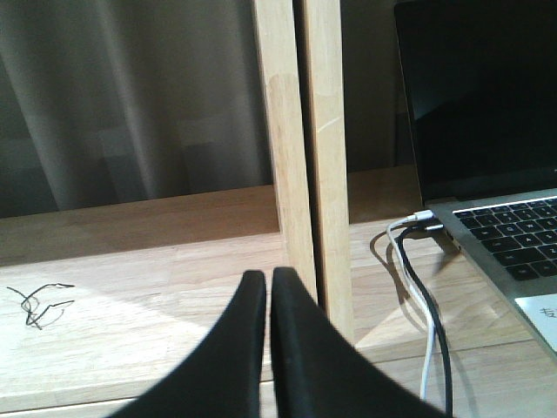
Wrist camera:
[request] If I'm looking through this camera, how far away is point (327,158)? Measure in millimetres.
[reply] approx. 252 millimetres
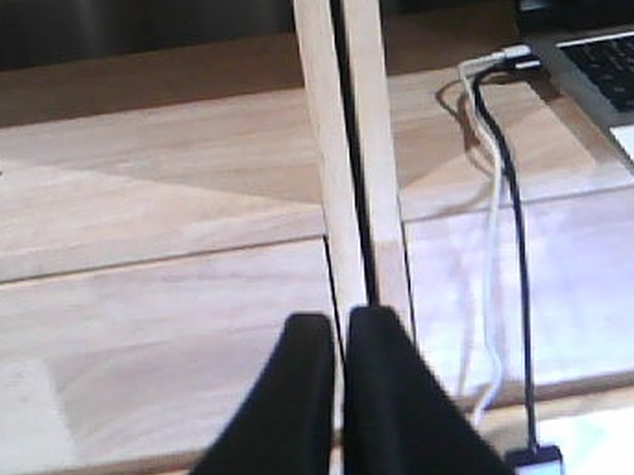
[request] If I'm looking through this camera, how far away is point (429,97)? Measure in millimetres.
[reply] approx. 607 millimetres
